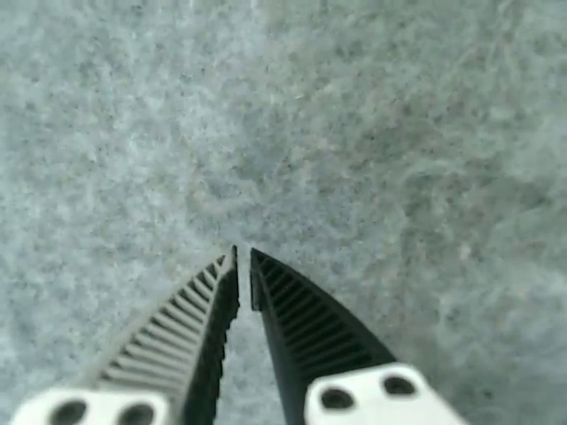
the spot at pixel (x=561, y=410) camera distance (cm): 15.3
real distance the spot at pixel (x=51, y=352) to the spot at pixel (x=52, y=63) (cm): 10.1
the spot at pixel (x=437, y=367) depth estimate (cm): 14.9
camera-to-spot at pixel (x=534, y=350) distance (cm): 14.8
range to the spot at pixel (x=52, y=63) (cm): 12.7
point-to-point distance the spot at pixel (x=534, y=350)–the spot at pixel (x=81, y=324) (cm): 16.5
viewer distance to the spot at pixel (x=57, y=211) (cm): 13.6
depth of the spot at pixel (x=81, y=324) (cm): 14.4
